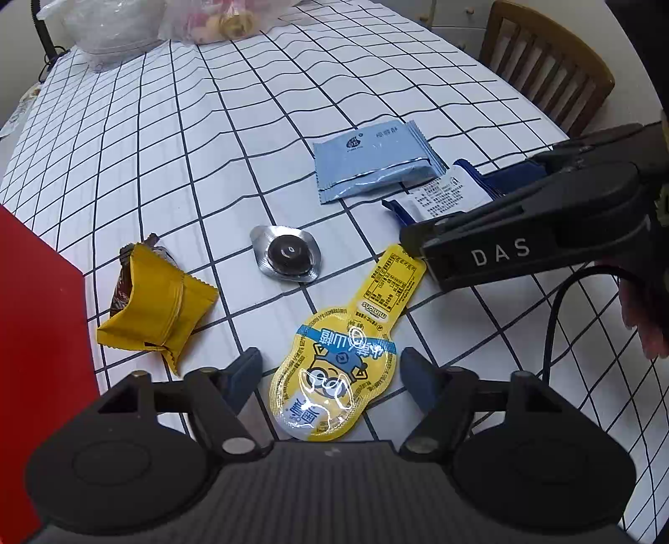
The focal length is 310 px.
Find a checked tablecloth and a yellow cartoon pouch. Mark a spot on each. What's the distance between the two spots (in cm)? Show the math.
Checked tablecloth: pixel (209, 146), depth ≈ 23.1 cm
Yellow cartoon pouch: pixel (346, 334), depth ≈ 15.9 cm
Gap across the image ≈ 17.7 cm
Depth gap = 23.1 - 15.9 = 7.2 cm
Total distance = √(gap across the image² + depth gap²) = √(17.7² + 7.2²) = 19.1 cm
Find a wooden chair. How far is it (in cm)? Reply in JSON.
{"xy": [547, 72], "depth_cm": 60.3}
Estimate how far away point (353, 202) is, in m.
0.204
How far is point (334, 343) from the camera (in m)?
0.156
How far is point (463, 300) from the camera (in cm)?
17.6
